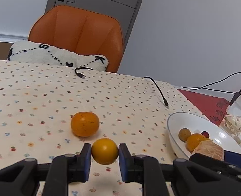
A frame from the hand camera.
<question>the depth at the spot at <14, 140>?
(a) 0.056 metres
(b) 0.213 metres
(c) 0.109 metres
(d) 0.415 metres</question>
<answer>b</answer>
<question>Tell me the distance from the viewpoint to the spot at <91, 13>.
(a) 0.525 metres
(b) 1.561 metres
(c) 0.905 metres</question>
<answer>c</answer>
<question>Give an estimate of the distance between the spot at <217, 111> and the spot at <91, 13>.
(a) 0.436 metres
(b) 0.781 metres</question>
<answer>b</answer>
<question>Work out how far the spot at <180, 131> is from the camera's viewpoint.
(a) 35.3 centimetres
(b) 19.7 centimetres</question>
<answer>a</answer>
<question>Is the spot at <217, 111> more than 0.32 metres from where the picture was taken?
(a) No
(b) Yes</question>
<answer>b</answer>
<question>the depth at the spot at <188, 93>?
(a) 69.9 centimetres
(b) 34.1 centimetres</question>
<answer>a</answer>
